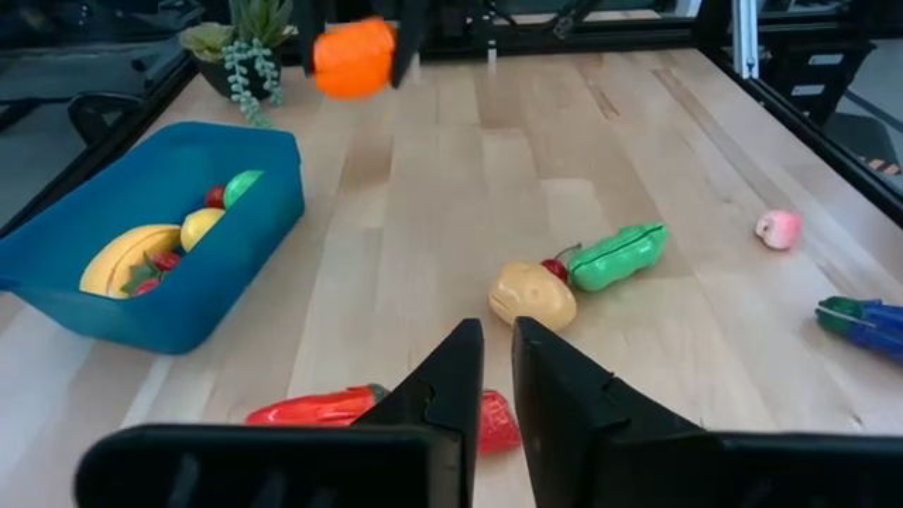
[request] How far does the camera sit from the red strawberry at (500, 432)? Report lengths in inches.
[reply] The photo places the red strawberry at (500, 432) at a depth of 9.2 inches.
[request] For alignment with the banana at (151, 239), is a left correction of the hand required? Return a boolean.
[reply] True
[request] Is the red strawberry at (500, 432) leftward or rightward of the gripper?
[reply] Relative to my fingers, the red strawberry at (500, 432) is on my right.
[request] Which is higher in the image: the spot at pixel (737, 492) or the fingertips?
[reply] In the image, the fingertips appear higher than the spot at pixel (737, 492).
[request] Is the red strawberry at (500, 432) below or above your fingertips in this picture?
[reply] In the picture, the red strawberry at (500, 432) is below the fingertips.
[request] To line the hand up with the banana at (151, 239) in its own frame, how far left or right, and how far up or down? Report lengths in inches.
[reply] The alignment correction needed for the banana at (151, 239) in the gripper's frame is 9.4 inches left and 1.8 inches down.
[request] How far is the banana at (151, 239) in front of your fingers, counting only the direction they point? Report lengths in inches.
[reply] The forward distance from the fingertips along the tool axis to the banana at (151, 239) is 8.9 inches.
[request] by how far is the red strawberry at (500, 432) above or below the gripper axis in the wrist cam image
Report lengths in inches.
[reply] The up/down offset of the red strawberry at (500, 432) from the tool axis, in the gripper's own frame, is 4.3 inches down.
